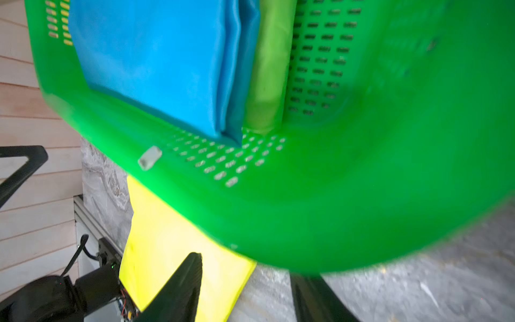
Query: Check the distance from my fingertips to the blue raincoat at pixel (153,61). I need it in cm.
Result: 13.0 cm
